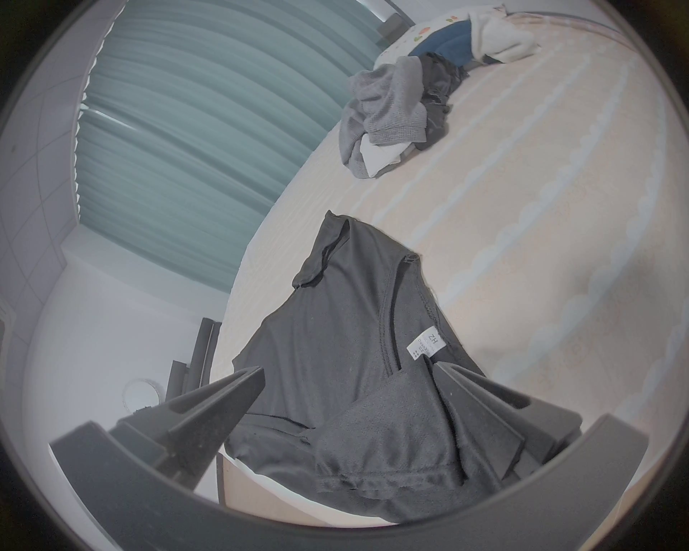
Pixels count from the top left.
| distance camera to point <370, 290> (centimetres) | 20 |
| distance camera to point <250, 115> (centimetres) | 98 |
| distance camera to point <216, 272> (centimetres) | 210 |
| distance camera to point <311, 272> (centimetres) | 31 |
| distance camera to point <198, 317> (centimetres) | 202 |
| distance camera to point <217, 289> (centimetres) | 235 |
